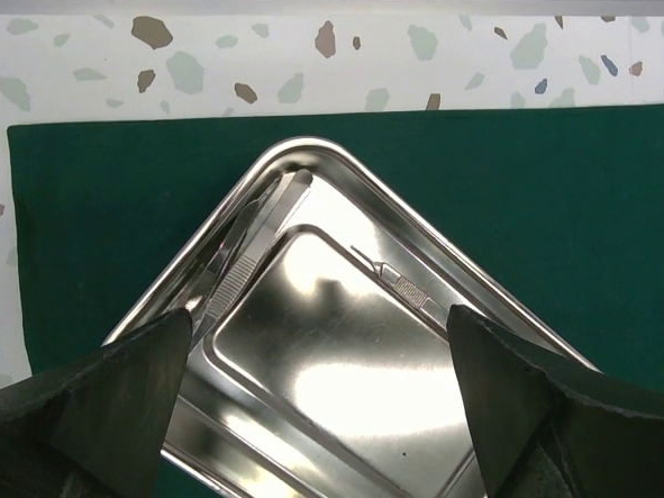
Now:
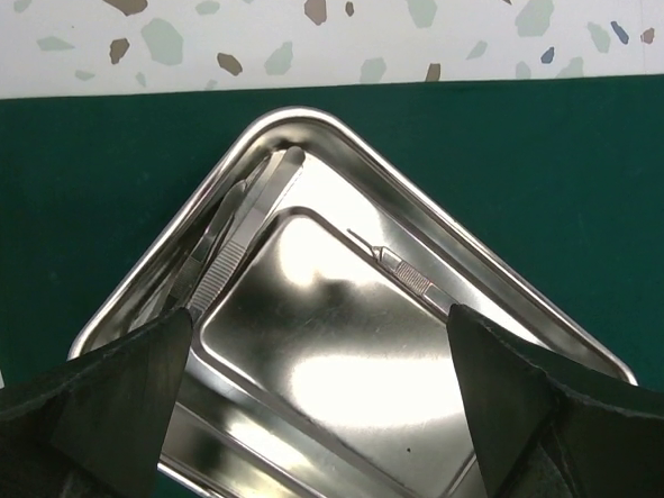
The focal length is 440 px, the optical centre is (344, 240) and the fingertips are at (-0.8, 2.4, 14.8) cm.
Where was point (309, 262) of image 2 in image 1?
[314, 275]
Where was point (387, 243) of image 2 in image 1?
[387, 259]
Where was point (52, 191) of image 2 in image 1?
[82, 206]
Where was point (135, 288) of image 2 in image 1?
[157, 297]
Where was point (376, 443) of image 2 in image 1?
[374, 446]
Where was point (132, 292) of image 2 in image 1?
[154, 301]
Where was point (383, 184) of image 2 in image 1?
[383, 206]
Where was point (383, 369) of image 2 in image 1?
[381, 377]
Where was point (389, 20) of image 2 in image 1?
[393, 54]
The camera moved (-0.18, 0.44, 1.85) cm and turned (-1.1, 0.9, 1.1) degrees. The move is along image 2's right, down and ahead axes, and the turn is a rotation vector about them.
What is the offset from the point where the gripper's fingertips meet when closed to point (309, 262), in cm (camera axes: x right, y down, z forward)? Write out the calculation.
In image 1: (314, 275)
Lens distortion: small
With the camera's turn undone = (314, 275) rotated by (1.1, -0.9, -1.1) degrees = (308, 267)
Disparity in y = 267 - 262 = 5 px, too small to triangulate
Depth by eye ~ 22.9 cm
Right of the camera = (x - centre x) * depth / focal length = (309 - 344) * 22.9 / 440 = -1.8 cm
Down from the camera = (y - centre y) * depth / focal length = (262 - 240) * 22.9 / 440 = 1.1 cm
Offset = (right, down, depth) - fingertips = (-1.8, 1.1, 22.9) - (-0.8, 2.4, 14.8) = (-1.0, -1.3, 8.1) cm
If I closed now, would that point be between the fingertips? no
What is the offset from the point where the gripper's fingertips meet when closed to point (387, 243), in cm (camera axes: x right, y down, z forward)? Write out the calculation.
In image 1: (387, 259)
Lens distortion: small
With the camera's turn undone = (387, 259) rotated by (1.1, -0.9, -1.1) degrees = (380, 250)
Disparity in x = 380 - 387 = -7 px, too small to triangulate
Depth by eye ~ 23.7 cm
Right of the camera = (x - centre x) * depth / focal length = (387 - 344) * 23.7 / 440 = 2.3 cm
Down from the camera = (y - centre y) * depth / focal length = (243 - 240) * 23.7 / 440 = 0.2 cm
Offset = (right, down, depth) - fingertips = (2.3, 0.2, 23.7) - (-0.8, 2.4, 14.8) = (3.1, -2.2, 8.9) cm
If I closed now, would that point be between the fingertips? no
